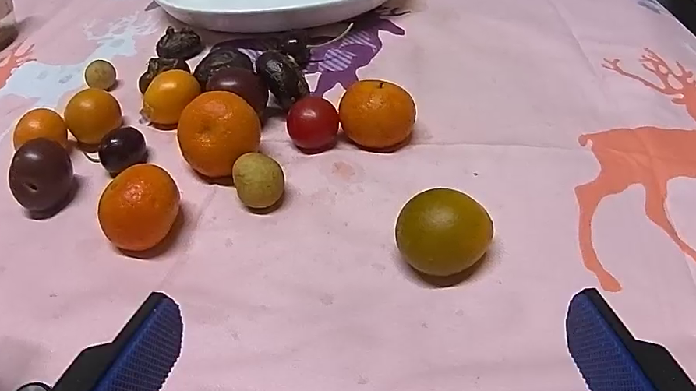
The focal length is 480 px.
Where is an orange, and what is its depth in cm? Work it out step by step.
Pixel: (219, 127)
Edges: (187, 161), (247, 103)
Size in pixels = √((247 - 187)² + (161 - 103)²) = 83 px
True size ≈ 4.4 cm
Distance = focal length × true size / size in pixels = 480 × 4.4 / 83 = 25.4 cm
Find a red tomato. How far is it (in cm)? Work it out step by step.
Pixel: (310, 120)
Edges: (313, 96), (313, 151)
Size in pixels = 151 - 96 = 55 px
True size ≈ 3.2 cm
Distance = focal length × true size / size in pixels = 480 × 3.2 / 55 = 27.9 cm
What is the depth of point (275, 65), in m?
0.285
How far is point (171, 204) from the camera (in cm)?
20.8
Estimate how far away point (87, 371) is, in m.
0.071
